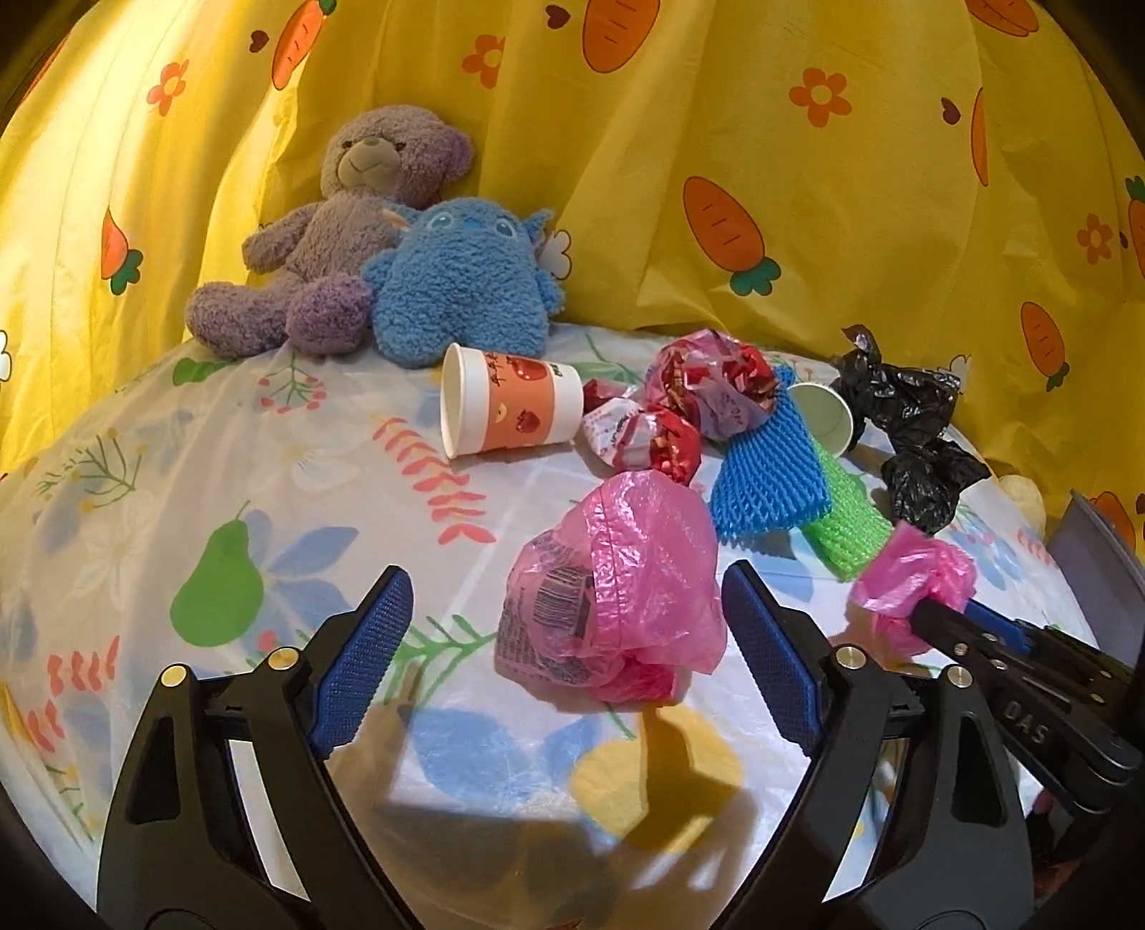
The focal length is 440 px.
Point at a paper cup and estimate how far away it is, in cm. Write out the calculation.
Pixel: (499, 401)
Opposite edges: (508, 447), (515, 356)
Apparent span = sqrt((515 - 508)^2 + (447 - 356)^2) = 91 px
Physical span ≈ 5.6 cm
Depth = focal length * physical span / apparent span = 440 * 5.6 / 91 = 27.1 cm
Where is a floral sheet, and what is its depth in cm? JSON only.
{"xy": [216, 508], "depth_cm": 19.9}
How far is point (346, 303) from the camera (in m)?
0.328
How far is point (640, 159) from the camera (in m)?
0.342
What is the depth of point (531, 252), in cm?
43.1
